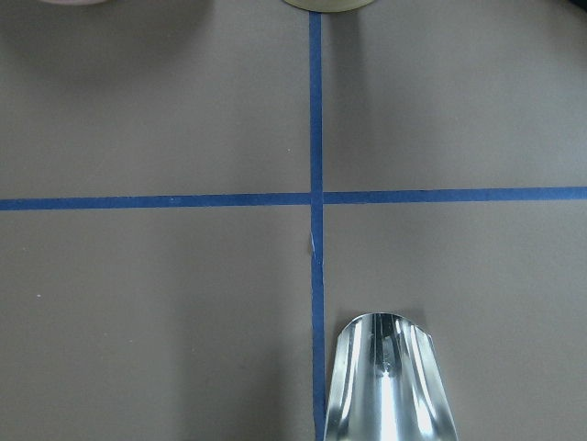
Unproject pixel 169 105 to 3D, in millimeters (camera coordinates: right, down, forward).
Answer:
(-108, -98, 366)

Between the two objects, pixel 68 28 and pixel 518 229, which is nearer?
pixel 518 229

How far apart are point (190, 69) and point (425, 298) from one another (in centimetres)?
27.5

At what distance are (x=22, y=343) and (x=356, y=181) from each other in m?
0.32

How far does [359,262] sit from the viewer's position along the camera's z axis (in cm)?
34.8

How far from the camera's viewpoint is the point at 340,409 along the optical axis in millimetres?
321

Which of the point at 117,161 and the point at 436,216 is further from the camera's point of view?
the point at 117,161

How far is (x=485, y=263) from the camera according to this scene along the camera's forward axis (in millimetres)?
340

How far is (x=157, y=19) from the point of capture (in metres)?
0.37

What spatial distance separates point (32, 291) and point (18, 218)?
0.215 feet

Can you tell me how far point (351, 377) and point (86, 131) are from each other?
0.994ft

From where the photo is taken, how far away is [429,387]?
31.9cm

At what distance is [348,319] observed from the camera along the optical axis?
347 mm

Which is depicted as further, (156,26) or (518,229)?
(156,26)

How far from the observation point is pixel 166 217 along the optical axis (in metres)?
0.36

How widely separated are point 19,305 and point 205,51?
0.896 ft

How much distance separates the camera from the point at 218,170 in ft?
1.18

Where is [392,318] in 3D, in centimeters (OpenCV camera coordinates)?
(7.7, 7.9, 33.6)

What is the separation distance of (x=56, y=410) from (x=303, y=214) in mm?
269

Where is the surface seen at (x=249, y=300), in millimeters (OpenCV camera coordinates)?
(-38, 68, 353)

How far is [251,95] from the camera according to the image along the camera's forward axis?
361 mm
